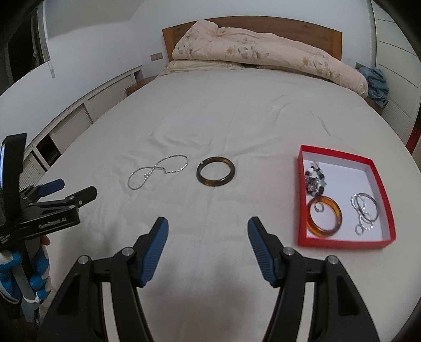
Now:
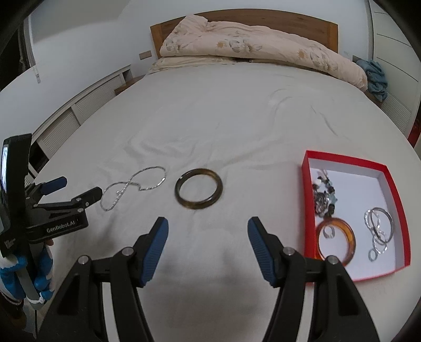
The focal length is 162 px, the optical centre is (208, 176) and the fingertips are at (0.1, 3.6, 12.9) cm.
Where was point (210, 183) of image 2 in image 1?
[225, 167]
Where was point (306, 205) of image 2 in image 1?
[300, 188]
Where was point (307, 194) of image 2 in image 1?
[301, 180]
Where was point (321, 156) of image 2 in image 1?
[314, 150]
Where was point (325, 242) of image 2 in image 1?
[316, 215]
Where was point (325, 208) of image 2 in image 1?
[315, 188]
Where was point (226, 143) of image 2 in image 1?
[236, 138]
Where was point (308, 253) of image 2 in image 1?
[302, 224]
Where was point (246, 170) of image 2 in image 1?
[252, 159]
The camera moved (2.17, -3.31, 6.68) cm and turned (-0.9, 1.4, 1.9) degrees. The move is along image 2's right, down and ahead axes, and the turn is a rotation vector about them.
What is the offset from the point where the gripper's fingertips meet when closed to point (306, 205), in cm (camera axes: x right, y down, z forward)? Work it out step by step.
Match in image 1: (300, 188)
Lens distortion: too large to triangulate
Depth by eye ≈ 19.5 cm
Right of the camera ≈ 13.8 cm
Down from the camera ≈ 4.1 cm
Offset = (right, down, depth) − fingertips = (13.8, 4.1, 19.5) − (0.1, 3.6, 12.9) = (13.7, 0.5, 6.6) cm
Between the fingers? no
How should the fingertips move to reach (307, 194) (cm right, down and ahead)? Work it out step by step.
Match in image 1: (301, 180)
Lens distortion: too large to triangulate
Depth by eye ≈ 19.5 cm
Right of the camera ≈ 13.9 cm
Down from the camera ≈ 2.5 cm
Offset = (right, down, depth) − fingertips = (13.9, 2.5, 19.5) − (0.1, 3.6, 12.9) = (13.8, -1.1, 6.6) cm
Between the fingers? no
